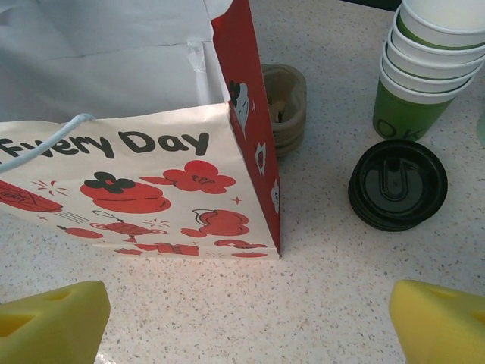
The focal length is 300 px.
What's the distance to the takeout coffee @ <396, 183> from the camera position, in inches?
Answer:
Close to 12.5 in.
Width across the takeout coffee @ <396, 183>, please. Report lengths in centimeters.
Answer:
roughly 9.8 cm
